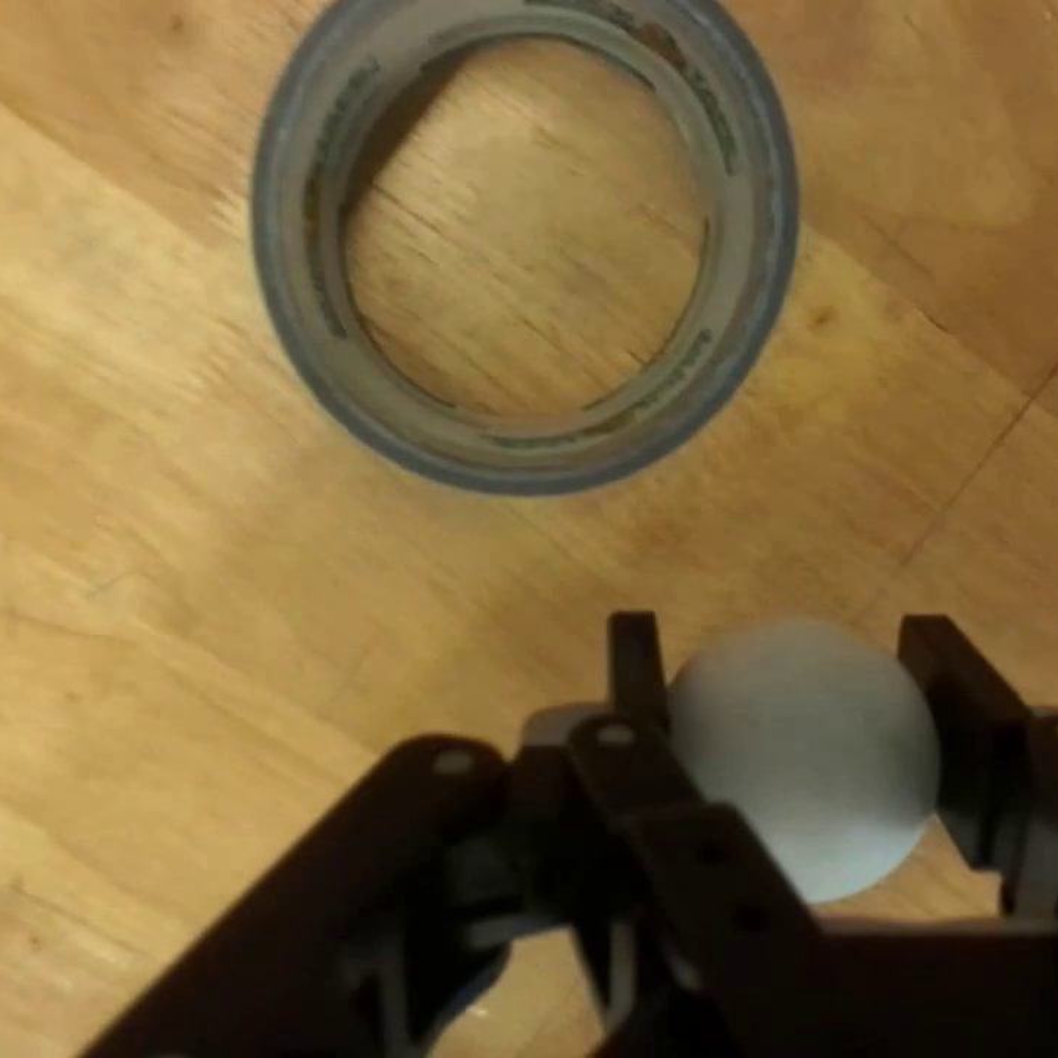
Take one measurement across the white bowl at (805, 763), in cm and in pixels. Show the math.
Physical span ≈ 3.9 cm
Edge pixels: (714, 638), (913, 846)
Span in pixels = √((913 − 714)² + (846 − 638)²) = 288 px
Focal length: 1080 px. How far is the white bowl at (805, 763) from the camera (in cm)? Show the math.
Distance from the camera = focal length × physical span ÷ span in pixels = 1080 × 3.9 ÷ 288 = 14.6 cm
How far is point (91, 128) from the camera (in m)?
0.215
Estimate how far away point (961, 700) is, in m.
0.145
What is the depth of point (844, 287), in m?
0.232
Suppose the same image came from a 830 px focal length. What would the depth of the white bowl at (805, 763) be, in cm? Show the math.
Distance from the camera = focal length × physical span ÷ span in pixels = 830 × 3.9 ÷ 288 = 11.2 cm
